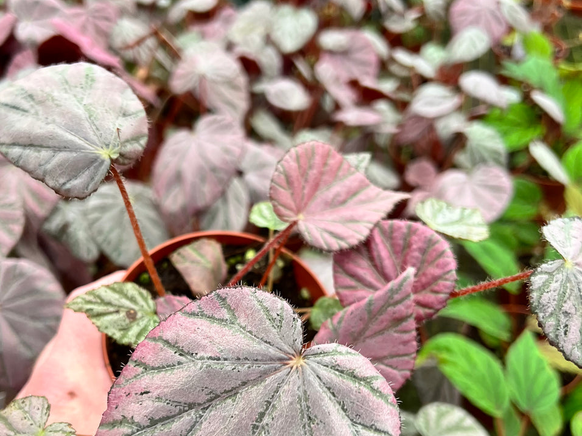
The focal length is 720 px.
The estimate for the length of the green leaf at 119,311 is 42 mm.
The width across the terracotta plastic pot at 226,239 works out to 106 mm.
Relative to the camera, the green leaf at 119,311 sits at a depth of 340 mm.
